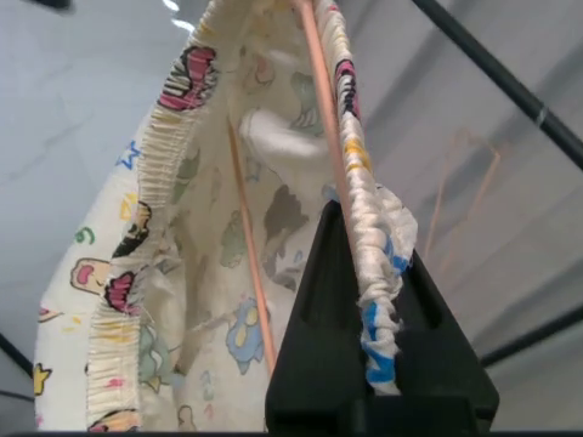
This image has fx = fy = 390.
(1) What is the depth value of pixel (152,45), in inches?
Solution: 83.4 in.
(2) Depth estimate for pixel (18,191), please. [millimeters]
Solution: 1320 mm.
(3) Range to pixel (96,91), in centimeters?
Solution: 174.1 cm.
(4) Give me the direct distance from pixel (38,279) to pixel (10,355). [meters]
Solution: 0.220 m.
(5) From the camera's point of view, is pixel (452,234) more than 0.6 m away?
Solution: Yes.
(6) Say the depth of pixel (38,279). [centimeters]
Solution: 117.9 cm.
